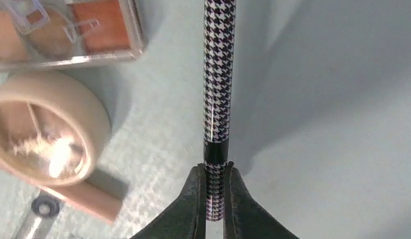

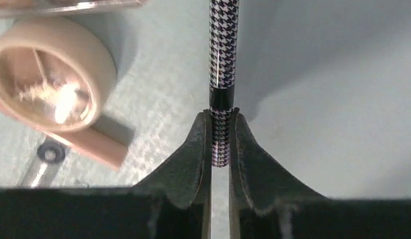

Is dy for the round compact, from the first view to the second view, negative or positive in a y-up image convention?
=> Positive.
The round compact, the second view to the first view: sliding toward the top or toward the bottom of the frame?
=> Toward the bottom.
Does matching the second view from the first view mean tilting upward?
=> No.
